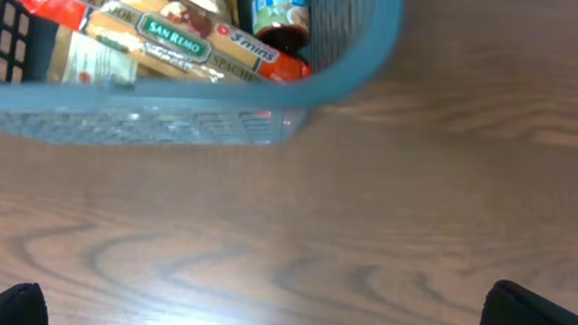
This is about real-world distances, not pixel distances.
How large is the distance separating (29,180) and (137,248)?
17.5cm

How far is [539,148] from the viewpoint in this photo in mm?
502

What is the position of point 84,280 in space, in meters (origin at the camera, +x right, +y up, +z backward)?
(-0.256, -0.147, -0.468)

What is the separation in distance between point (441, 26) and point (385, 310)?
0.375 m

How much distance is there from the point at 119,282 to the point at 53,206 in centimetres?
13.3

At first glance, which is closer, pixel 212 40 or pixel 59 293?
pixel 212 40

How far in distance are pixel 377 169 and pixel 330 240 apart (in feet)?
0.350

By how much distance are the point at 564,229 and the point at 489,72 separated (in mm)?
215

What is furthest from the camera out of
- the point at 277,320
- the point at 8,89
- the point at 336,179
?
the point at 336,179

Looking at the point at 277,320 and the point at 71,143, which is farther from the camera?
the point at 71,143

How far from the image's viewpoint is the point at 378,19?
8.99 inches

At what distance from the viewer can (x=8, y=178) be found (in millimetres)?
493

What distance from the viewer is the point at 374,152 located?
501 millimetres

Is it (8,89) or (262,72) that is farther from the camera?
(262,72)

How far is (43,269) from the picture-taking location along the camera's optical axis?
0.471m

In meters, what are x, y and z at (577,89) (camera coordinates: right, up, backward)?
(0.370, 0.094, -0.517)

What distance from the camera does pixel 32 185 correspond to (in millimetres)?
492

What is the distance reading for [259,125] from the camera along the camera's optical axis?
0.370 m

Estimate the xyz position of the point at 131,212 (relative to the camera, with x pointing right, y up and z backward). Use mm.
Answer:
(-202, -64, -485)

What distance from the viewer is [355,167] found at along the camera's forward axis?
497mm

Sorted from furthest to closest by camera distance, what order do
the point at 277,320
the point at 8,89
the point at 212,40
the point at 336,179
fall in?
the point at 336,179
the point at 277,320
the point at 212,40
the point at 8,89

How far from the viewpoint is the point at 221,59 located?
41.6cm

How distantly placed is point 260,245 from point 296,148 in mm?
131
